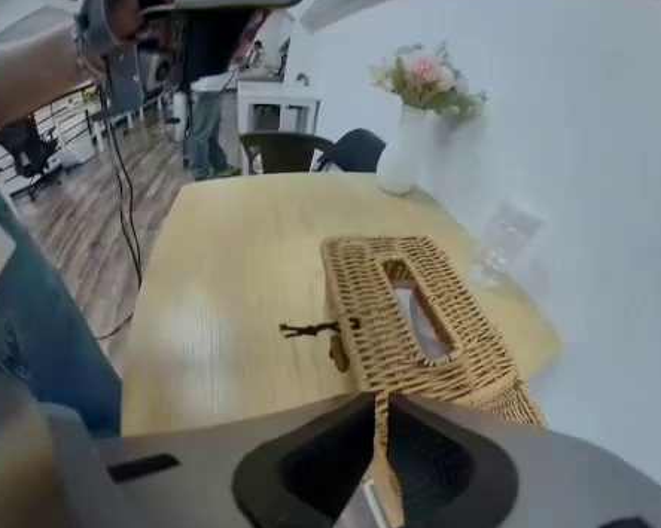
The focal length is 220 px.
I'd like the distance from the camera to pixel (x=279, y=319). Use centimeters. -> 27.2 cm
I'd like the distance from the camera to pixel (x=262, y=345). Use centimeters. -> 24.7 cm
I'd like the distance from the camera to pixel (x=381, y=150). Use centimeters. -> 70.3 cm
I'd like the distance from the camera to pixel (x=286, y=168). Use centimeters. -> 125.5 cm
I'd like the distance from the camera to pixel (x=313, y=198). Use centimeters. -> 48.4 cm
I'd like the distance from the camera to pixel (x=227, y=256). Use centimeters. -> 34.7 cm
